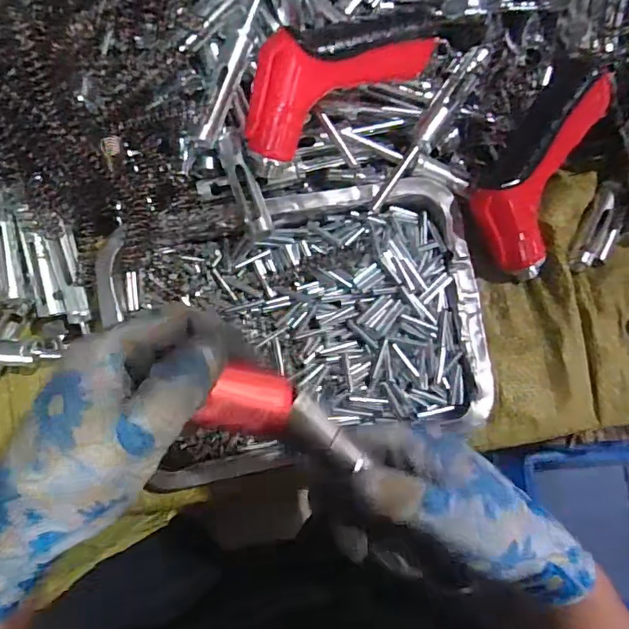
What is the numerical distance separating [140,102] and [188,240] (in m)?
0.09

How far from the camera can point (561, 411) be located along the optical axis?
0.37m

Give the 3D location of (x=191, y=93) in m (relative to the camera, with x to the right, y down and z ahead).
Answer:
(-0.085, -0.147, 0.342)

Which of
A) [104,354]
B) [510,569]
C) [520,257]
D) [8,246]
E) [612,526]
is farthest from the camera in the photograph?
[612,526]

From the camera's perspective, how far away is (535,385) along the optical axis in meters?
0.37

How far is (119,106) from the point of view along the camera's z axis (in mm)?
328

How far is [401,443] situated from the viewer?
27.1 centimetres

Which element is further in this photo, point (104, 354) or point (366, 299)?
point (366, 299)

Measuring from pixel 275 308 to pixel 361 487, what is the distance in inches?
5.93

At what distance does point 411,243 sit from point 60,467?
10.60 inches

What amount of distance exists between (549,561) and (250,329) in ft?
0.74

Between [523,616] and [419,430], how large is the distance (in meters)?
0.16

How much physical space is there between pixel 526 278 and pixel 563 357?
0.207 feet

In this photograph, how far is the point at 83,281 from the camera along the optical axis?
1.087ft

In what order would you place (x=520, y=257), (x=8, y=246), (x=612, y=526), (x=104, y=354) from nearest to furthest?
1. (x=104, y=354)
2. (x=8, y=246)
3. (x=520, y=257)
4. (x=612, y=526)

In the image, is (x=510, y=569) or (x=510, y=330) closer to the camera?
(x=510, y=569)

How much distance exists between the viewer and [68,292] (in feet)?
1.08

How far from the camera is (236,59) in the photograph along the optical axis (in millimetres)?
328

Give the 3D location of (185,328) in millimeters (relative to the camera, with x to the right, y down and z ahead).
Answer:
(-60, 7, 225)

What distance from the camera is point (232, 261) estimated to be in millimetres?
356

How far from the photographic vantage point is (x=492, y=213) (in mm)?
348

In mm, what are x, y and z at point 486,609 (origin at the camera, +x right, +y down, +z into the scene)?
(117, 203, 341)
